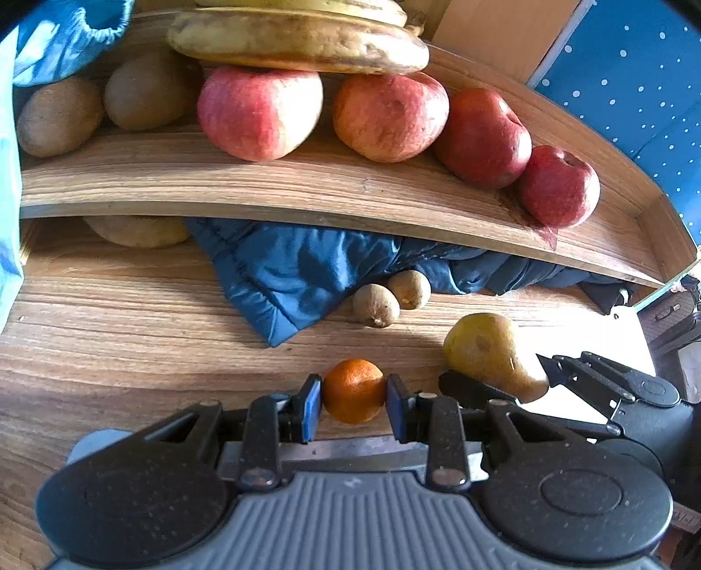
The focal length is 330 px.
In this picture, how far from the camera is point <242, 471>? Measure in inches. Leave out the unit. 2.4
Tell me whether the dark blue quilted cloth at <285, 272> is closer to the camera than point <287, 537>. no
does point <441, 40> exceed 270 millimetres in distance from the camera no
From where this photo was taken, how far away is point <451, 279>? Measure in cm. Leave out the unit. 23.2
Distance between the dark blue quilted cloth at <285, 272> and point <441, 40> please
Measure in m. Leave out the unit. 0.193
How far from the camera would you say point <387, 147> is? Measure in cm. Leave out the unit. 15.9
